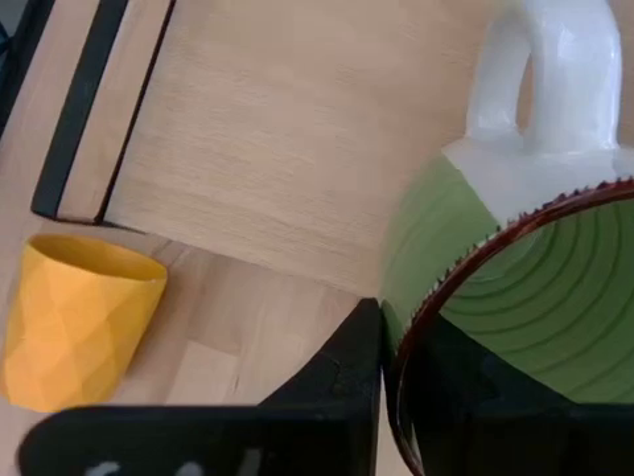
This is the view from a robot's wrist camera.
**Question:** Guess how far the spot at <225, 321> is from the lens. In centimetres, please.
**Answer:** around 34.1cm

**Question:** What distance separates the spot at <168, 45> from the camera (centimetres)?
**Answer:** around 20.0cm

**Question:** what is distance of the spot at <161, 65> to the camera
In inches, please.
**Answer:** around 7.9in

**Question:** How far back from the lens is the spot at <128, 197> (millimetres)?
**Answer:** around 200mm

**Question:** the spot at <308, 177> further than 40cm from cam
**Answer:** nope

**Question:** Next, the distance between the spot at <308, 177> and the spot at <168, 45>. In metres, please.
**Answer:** around 0.088m

